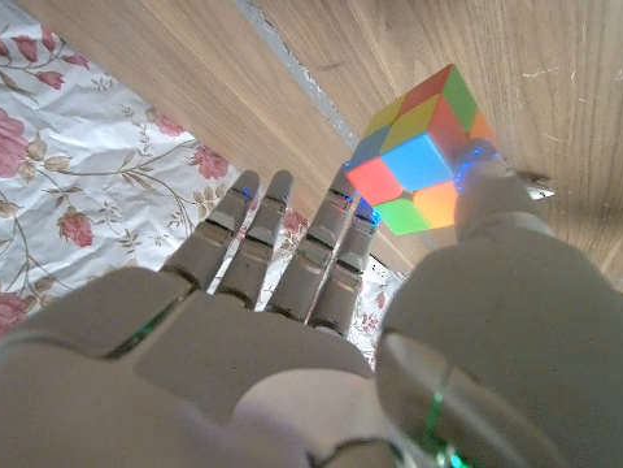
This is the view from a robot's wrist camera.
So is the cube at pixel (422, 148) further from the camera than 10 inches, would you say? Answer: No.
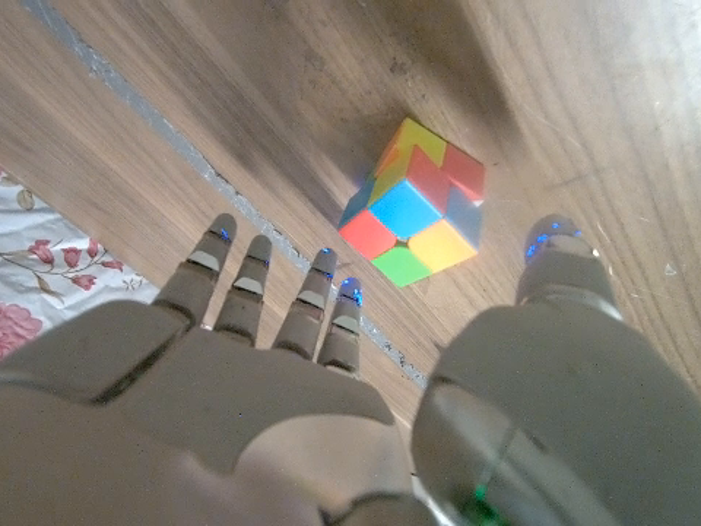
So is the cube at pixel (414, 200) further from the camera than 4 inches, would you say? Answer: Yes.
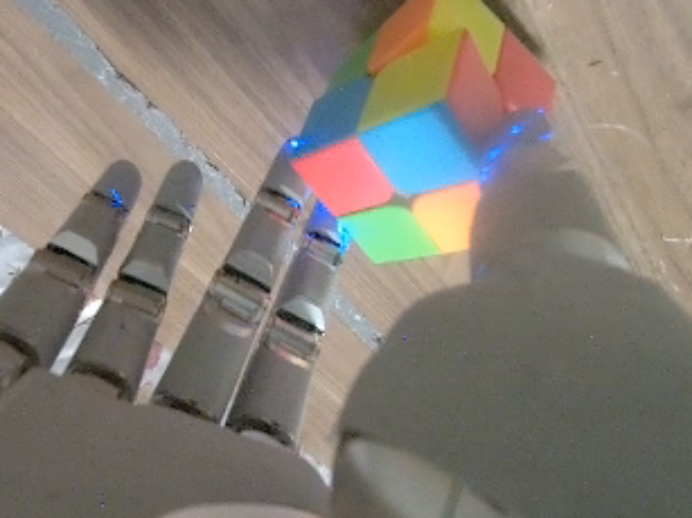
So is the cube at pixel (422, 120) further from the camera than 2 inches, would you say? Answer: Yes.
